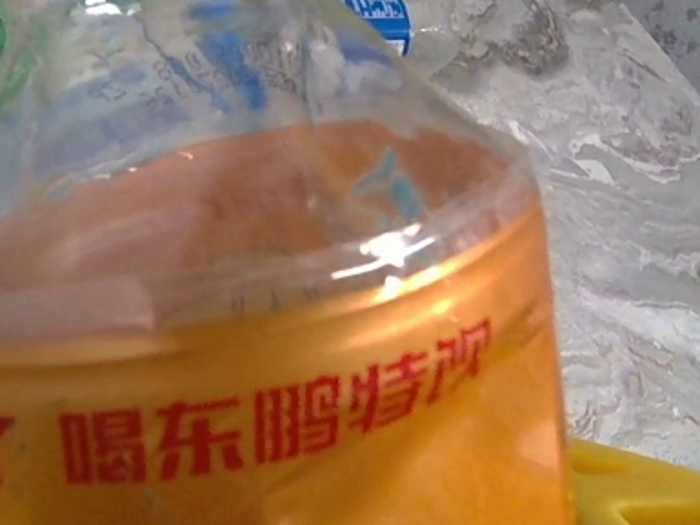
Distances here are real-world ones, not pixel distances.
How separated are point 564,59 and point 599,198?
0.455ft

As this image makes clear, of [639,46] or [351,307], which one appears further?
[639,46]

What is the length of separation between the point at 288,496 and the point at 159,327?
0.045 feet

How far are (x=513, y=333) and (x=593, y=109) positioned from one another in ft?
1.785

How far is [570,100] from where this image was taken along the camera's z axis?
54.5 centimetres

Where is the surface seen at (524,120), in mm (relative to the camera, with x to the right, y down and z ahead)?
(119, -98, 499)

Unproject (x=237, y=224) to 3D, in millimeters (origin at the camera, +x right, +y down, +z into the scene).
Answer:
(-8, -3, 49)

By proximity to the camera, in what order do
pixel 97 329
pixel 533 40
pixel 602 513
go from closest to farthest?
pixel 97 329 → pixel 602 513 → pixel 533 40

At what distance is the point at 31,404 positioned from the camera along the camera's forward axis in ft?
0.139

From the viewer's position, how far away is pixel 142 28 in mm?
59

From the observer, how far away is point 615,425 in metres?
0.401

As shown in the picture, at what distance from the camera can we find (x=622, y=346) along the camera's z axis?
436mm

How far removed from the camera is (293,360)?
45 mm

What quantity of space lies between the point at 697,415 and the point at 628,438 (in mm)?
67

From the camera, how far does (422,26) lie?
0.391 m

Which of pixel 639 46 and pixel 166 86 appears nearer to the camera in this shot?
pixel 166 86

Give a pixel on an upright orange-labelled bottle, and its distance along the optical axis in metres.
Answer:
(230, 307), 0.044 metres

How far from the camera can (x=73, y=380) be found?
42 millimetres
